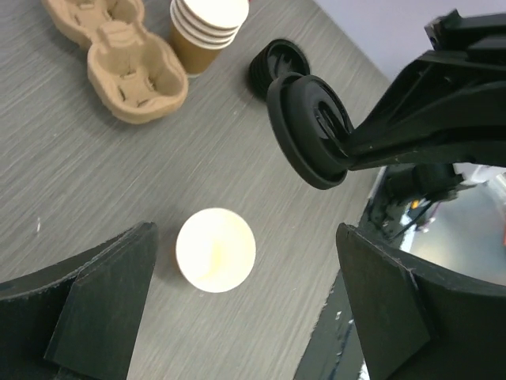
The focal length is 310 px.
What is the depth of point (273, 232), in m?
0.472
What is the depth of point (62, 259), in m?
0.341
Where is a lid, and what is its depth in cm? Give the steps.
Pixel: (310, 119)
Endpoints: (287, 72), (338, 184)
Apparent size = √((338 - 287)² + (184 - 72)²) = 123 px
True size ≈ 8.3 cm
Distance = focal length × true size / apparent size = 310 × 8.3 / 123 = 20.9 cm
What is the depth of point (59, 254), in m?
0.340
